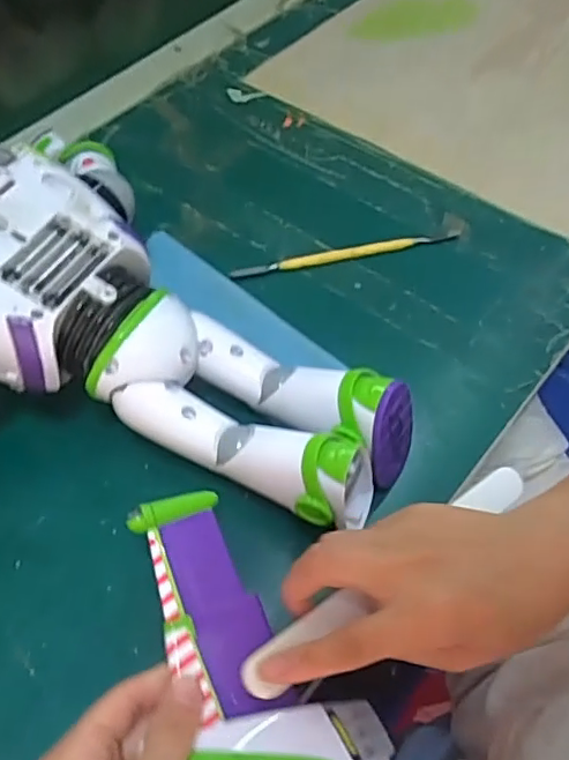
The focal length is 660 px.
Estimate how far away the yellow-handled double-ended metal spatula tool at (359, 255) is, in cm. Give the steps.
Edge pixels: (230, 276), (459, 232)
True size across the view ≈ 16.5 cm
Size in pixels = √((459 - 230)² + (276 - 232)²) = 233 px
Distance = focal length × true size / size in pixels = 660 × 16.5 / 233 = 46.7 cm
